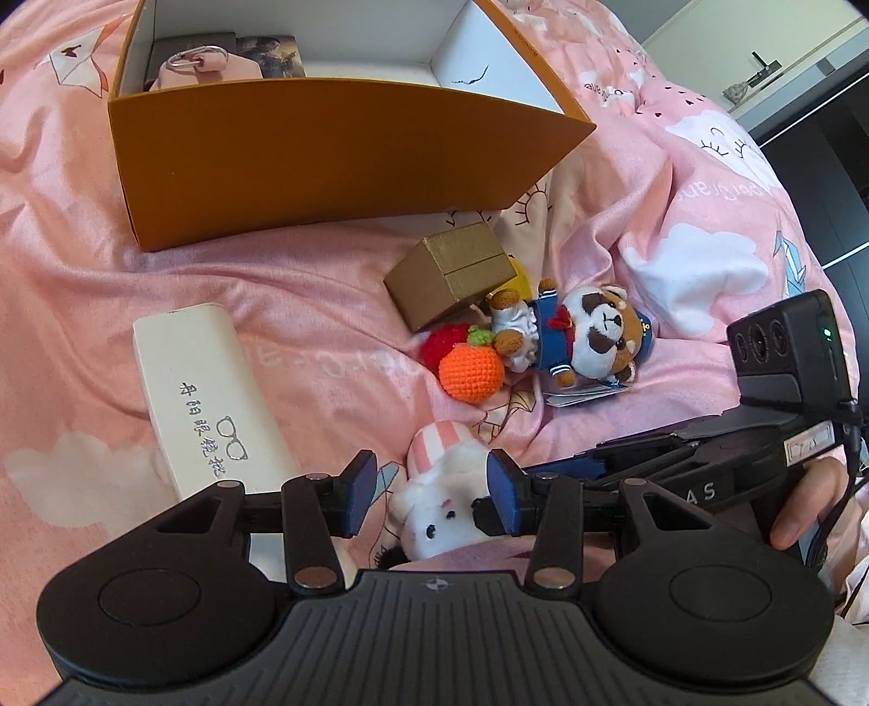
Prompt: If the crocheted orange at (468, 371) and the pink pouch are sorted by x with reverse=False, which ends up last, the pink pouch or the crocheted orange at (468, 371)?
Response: the crocheted orange

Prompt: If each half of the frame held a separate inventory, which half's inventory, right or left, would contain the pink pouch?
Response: left

